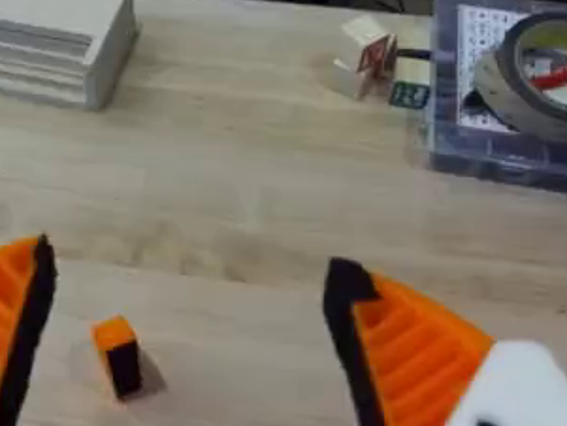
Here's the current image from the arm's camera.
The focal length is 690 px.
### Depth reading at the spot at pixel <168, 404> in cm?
44.2

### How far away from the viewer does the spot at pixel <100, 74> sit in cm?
56.1

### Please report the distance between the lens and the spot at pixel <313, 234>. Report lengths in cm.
53.2

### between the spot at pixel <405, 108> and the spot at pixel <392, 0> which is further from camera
spot at pixel <392, 0>

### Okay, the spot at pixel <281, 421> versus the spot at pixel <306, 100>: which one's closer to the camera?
spot at pixel <281, 421>

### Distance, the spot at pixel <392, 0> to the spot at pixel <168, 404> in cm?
167.0

